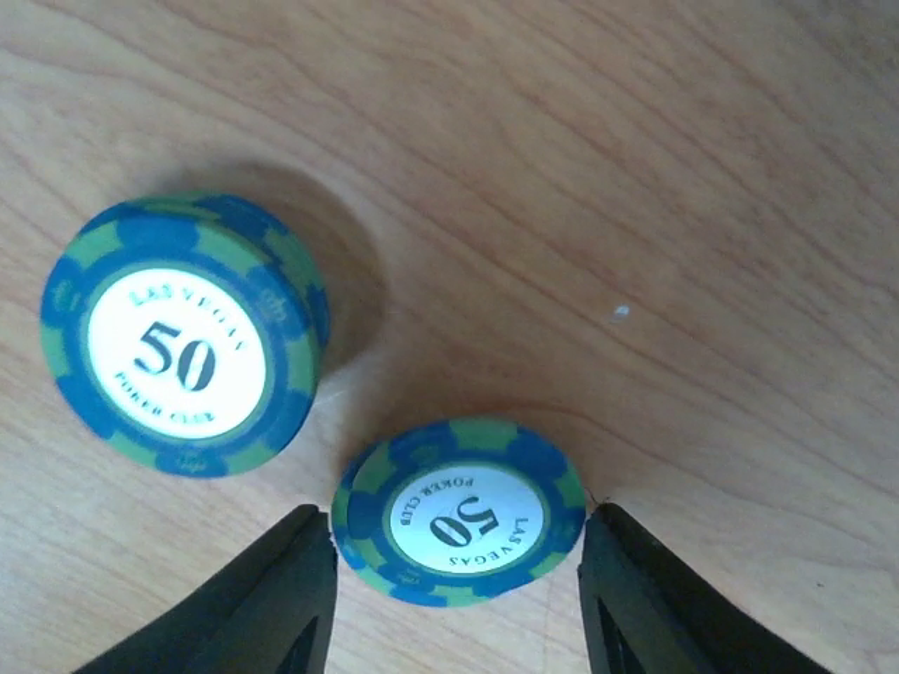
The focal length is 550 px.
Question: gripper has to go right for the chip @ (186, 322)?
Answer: No

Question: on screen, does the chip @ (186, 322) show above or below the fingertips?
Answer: Above

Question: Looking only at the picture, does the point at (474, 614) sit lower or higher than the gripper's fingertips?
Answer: Lower

